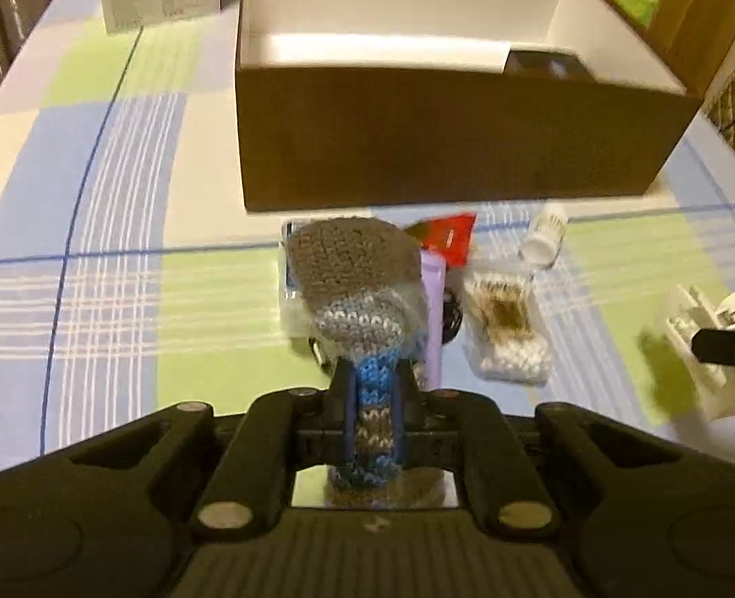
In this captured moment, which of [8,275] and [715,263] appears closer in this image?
[8,275]

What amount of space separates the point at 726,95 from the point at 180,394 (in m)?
1.089

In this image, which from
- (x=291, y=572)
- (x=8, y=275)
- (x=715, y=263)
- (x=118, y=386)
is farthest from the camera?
(x=715, y=263)

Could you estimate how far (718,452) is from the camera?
11.15 inches

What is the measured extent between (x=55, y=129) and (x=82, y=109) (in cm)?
3.2

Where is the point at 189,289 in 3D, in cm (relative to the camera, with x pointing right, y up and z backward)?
(-11.4, 0.5, -31.3)

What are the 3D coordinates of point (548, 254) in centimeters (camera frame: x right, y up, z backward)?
(12.8, 3.0, -34.5)

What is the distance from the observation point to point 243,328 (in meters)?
0.304

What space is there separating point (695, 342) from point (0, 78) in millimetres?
1780

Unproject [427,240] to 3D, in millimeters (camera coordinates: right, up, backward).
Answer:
(37, 35, -309)

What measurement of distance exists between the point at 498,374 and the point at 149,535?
0.265 m

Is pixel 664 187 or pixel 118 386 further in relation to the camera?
pixel 664 187

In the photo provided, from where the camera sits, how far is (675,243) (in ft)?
1.264

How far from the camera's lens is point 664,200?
0.413 meters

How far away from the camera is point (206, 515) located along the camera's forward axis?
0.063m

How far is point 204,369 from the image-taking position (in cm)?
28.7

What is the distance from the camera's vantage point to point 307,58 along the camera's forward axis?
0.455 m

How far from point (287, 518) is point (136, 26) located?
1.842 feet

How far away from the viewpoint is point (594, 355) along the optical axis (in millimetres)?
321

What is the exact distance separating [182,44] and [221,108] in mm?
124

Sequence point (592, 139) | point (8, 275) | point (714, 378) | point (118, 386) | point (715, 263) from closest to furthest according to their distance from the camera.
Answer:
point (714, 378)
point (118, 386)
point (8, 275)
point (592, 139)
point (715, 263)

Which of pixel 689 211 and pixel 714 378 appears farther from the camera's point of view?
pixel 689 211

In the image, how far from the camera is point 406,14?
47.1cm
